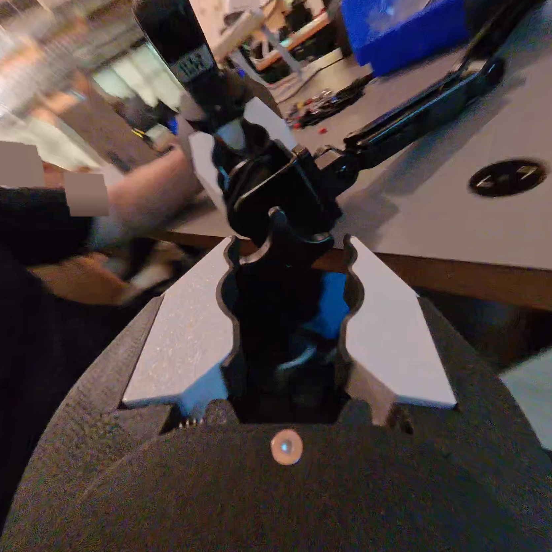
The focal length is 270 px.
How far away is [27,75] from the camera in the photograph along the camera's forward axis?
14.251ft

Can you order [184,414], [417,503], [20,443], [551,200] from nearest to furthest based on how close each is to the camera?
1. [417,503]
2. [184,414]
3. [551,200]
4. [20,443]

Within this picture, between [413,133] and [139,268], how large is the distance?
4.856 feet

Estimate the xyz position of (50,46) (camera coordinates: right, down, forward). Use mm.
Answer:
(-3571, -3673, 4273)

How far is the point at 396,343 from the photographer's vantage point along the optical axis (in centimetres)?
7.4

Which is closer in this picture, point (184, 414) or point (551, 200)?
point (184, 414)

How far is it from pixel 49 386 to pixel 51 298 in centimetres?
13.4

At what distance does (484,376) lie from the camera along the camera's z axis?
0.065m

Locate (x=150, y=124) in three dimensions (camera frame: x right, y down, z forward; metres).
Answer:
(-1.381, -1.698, 2.966)

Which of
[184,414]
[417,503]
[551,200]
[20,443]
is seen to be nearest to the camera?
[417,503]

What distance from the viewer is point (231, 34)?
0.617 metres

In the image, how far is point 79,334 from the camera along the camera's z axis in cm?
34.5

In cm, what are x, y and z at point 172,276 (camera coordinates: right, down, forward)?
(-25.3, -0.2, 67.6)

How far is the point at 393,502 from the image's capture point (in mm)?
44

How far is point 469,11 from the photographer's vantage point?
0.683ft

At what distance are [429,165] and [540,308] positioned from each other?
0.117 m

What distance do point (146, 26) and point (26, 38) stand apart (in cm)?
554.2

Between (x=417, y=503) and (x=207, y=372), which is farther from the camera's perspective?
(x=207, y=372)

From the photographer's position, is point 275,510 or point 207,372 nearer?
point 275,510

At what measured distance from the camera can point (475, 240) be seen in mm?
128

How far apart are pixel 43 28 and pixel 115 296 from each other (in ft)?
16.585

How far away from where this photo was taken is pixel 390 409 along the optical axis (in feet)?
0.212

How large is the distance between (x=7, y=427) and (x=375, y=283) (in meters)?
0.311
